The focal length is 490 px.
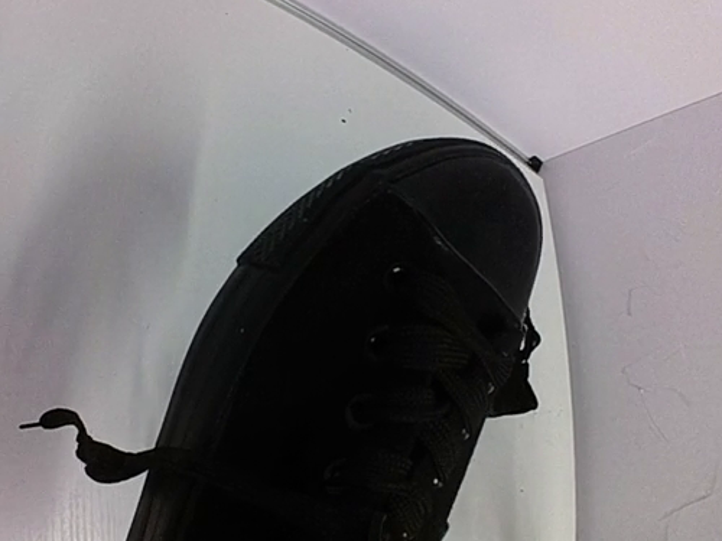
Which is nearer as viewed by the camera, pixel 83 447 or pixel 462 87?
pixel 83 447

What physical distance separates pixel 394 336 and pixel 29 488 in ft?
0.85

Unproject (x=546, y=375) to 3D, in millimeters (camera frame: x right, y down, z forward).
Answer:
(273, 153, 675)

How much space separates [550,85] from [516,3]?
183 millimetres

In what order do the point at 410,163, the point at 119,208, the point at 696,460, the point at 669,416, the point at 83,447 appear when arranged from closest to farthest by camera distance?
the point at 410,163
the point at 83,447
the point at 119,208
the point at 696,460
the point at 669,416

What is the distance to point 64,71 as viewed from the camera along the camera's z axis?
30.3cm

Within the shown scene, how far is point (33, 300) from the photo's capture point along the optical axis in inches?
10.18

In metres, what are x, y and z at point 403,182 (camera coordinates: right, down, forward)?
(0.011, -0.022, 0.122)

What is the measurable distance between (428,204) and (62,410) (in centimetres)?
25.9

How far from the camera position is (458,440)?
119 mm

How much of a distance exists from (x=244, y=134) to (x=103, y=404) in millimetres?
251

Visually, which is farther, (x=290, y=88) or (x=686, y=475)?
(x=686, y=475)

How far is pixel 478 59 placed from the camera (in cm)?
63.5

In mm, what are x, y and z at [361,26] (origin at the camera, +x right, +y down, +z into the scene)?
(1, -312, 577)

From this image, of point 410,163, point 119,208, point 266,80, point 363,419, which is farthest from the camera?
point 266,80

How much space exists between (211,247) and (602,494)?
0.69m

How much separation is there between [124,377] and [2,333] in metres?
0.09

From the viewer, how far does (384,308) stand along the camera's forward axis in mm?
113

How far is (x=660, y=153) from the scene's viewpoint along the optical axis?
718 millimetres

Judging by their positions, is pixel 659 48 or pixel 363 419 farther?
pixel 659 48

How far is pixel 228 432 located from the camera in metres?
0.09

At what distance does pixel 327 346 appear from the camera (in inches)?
4.11

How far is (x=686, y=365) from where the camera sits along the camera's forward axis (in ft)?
2.04
